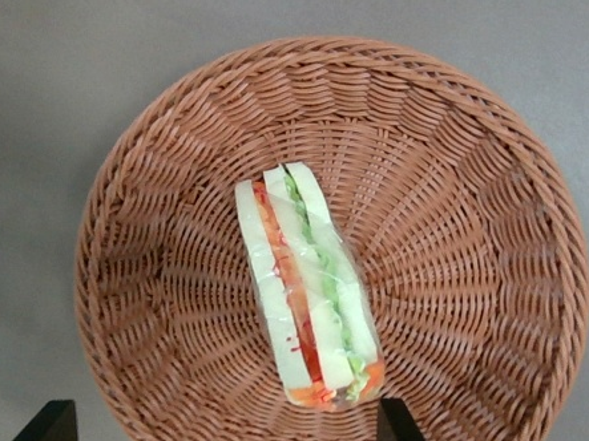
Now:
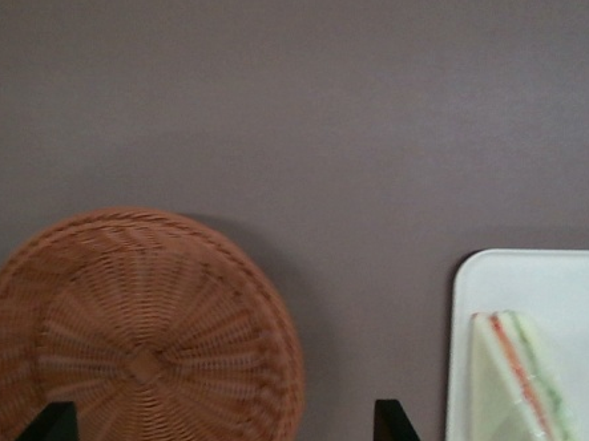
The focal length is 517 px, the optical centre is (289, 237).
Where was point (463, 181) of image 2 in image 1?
out of view
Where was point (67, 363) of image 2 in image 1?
[213, 241]
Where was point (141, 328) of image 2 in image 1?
hidden
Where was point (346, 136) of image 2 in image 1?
out of view
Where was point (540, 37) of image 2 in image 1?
out of view
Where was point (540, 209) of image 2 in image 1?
out of view
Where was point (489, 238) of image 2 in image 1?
out of view
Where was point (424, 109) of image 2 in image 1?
out of view
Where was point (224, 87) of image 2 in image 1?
out of view
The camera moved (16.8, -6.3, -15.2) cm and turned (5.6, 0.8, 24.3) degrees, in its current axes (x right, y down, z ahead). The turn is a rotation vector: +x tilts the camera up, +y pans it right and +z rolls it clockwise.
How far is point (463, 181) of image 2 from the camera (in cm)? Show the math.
Same point in image 1: out of view, so can't triangulate
Depth: about 45.9 cm
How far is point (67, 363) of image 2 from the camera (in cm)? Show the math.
Same point in image 1: (213, 241)
Lens distortion: small
Corrected for the turn = (213, 241) rotated by (-5.6, -0.8, -24.3) degrees = (224, 323)
Disparity in x = 224 - 67 = 157 px
Pixels from centre = 224 - 289 = -65 px
Depth = (focal length * move right - pixels from centre * move ahead) / disparity = (517 * 16.8 - (-65) * (-15.2)) / 157 = (8685.6 - 988) / 157 = 7697.6 / 157 = 49.0 cm
